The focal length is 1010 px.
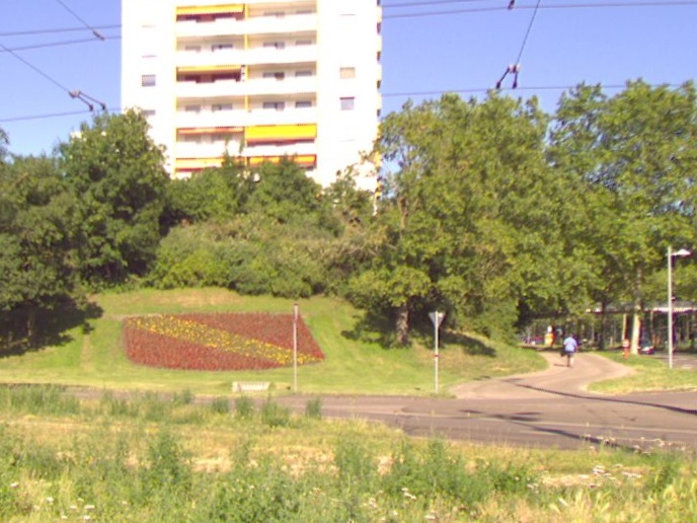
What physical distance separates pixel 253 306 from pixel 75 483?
4401 centimetres

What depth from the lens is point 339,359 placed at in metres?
46.0

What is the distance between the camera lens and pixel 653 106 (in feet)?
241

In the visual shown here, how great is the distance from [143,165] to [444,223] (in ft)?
50.8

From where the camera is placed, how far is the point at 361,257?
54376 mm

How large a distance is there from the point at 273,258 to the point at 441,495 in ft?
148

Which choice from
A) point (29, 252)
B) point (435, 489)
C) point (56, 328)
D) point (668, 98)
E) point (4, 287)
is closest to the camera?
point (435, 489)

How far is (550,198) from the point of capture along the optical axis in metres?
73.0

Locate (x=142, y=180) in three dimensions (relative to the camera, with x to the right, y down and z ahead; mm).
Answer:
(-10673, -4073, 51576)

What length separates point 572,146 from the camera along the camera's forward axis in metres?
76.6

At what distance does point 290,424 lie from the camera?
57.7 ft

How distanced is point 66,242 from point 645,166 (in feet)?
146

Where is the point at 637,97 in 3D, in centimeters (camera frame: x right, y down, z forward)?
(1967, -1094, 7548)

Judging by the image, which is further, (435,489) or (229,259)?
(229,259)

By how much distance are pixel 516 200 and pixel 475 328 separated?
56.7 ft

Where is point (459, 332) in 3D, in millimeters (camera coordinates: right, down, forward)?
(6001, 3892, 58005)

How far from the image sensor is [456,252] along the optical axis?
156ft

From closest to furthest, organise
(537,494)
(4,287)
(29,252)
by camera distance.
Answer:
(537,494)
(4,287)
(29,252)

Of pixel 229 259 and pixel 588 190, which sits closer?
pixel 229 259

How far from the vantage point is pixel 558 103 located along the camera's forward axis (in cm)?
8048

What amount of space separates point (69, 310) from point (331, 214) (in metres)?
17.3

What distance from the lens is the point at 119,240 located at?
50898mm
